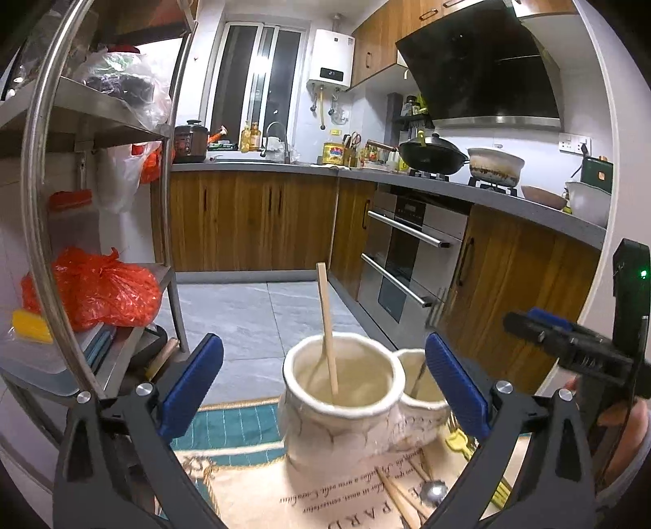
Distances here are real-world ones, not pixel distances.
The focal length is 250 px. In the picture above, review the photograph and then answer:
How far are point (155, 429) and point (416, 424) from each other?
197 millimetres

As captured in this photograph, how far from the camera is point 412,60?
100.4cm

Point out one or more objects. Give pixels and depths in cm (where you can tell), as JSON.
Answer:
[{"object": "patterned mat", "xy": [261, 480]}, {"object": "wooden stick", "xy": [326, 326], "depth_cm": 18.5}]

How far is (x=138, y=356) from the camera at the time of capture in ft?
1.832

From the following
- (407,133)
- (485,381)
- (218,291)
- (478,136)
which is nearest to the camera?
(485,381)

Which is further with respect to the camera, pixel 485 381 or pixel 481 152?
pixel 481 152

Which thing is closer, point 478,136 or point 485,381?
point 485,381

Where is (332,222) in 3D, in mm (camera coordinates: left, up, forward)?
(-69, 291, 1625)

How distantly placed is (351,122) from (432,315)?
5.705 feet

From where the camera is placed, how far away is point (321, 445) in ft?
0.440

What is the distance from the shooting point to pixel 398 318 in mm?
970

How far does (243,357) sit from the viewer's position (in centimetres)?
99.7

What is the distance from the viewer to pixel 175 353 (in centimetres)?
77.4

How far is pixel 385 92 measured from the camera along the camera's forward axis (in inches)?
62.26

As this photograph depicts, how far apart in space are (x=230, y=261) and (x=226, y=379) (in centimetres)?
84.3

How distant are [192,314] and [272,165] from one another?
958mm

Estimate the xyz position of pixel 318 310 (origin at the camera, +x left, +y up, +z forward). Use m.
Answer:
(0.019, -0.248, 1.418)

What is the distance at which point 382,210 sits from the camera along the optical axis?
106.8 centimetres
